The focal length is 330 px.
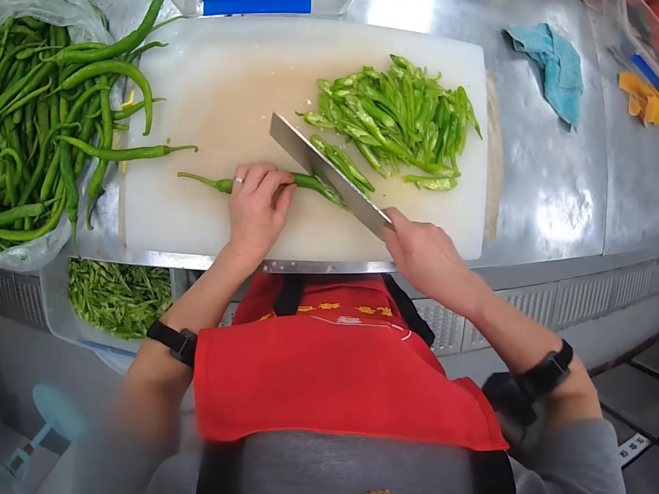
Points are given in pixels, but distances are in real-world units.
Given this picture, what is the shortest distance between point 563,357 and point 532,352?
0.132 ft

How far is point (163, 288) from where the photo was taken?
0.723 meters

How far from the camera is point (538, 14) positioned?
44.0cm

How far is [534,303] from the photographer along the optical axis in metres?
1.515

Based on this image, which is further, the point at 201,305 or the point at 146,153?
the point at 146,153

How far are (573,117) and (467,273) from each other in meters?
0.443

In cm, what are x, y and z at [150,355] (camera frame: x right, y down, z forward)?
(-18.6, 11.9, 29.8)

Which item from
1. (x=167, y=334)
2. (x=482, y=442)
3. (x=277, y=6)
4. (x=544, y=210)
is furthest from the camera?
(x=544, y=210)

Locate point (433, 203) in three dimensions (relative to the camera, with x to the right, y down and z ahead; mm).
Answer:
(149, -61, 457)

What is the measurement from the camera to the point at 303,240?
45.2cm

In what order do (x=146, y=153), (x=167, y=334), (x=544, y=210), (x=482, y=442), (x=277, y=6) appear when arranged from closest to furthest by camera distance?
(x=482, y=442) → (x=167, y=334) → (x=277, y=6) → (x=146, y=153) → (x=544, y=210)

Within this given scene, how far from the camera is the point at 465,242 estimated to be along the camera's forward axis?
0.478 metres

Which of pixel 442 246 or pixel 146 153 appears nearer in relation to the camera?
pixel 442 246

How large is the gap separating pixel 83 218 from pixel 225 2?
1.310 feet

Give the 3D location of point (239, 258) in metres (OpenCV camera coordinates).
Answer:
(-0.106, 0.015, 0.380)

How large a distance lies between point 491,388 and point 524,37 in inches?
21.95

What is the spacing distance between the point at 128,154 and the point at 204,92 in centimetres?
13.9

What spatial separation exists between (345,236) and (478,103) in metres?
0.293

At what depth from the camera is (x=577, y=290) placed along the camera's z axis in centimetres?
154.2

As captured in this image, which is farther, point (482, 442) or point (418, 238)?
point (418, 238)

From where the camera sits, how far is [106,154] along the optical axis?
15.20 inches

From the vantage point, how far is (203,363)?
0.243m

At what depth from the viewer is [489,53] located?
0.451 metres
